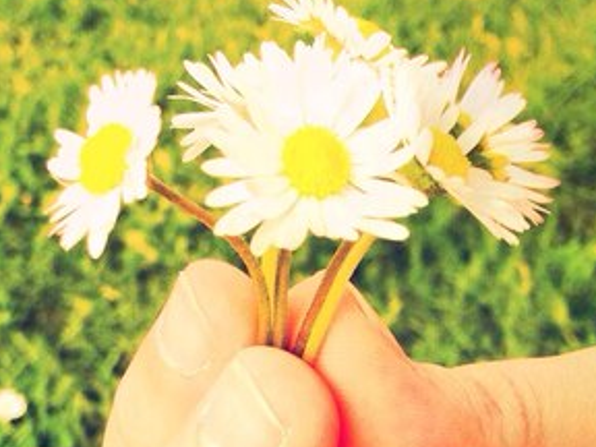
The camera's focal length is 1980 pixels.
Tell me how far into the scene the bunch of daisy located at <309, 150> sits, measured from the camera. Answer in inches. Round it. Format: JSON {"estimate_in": 7}
